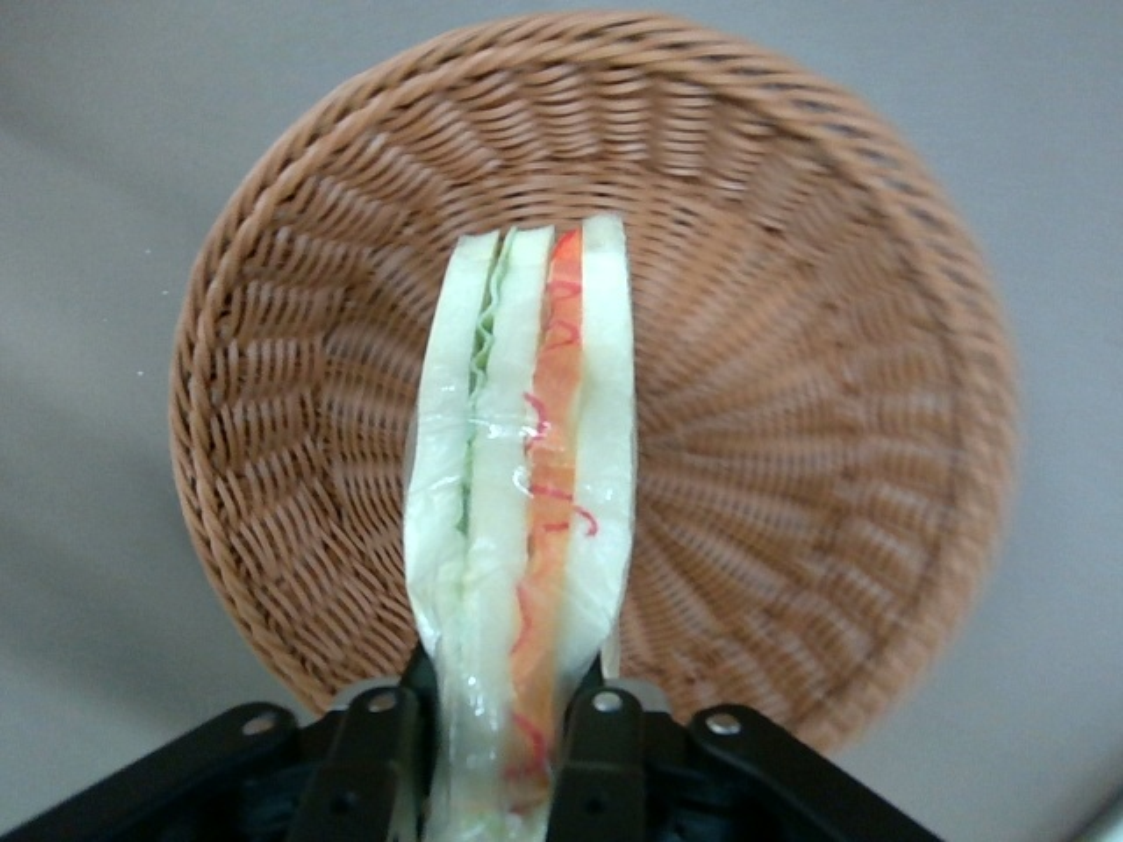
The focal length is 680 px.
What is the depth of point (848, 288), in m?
0.241
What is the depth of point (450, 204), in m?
0.254
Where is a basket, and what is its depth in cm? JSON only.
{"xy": [843, 421], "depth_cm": 26.4}
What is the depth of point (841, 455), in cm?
26.7
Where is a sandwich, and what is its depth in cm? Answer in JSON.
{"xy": [520, 528], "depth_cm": 13.5}
